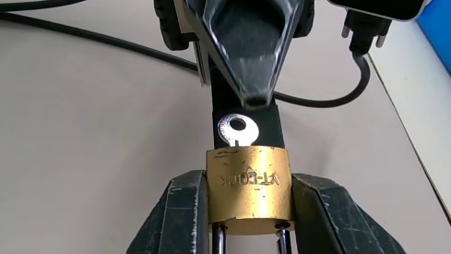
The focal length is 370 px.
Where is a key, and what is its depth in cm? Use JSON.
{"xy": [238, 129], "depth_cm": 12.3}
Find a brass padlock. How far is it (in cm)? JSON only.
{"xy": [247, 190], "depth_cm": 9.7}
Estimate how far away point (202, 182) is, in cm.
9.9
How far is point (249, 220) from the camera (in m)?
0.095
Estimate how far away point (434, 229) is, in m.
0.268
